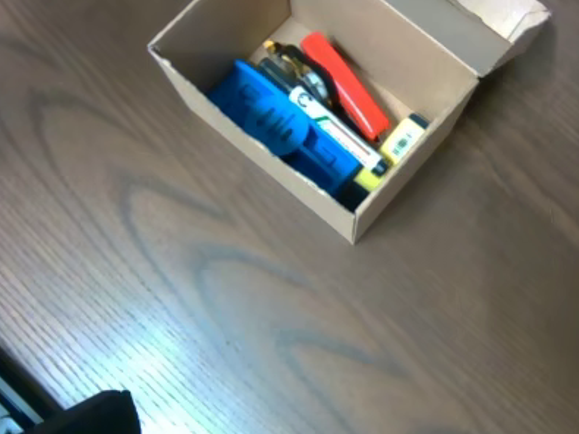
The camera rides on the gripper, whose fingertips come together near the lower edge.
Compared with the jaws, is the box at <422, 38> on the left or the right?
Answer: To line up with the box at <422, 38>, the gripper must shift right.
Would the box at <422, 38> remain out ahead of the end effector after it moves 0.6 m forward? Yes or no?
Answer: no
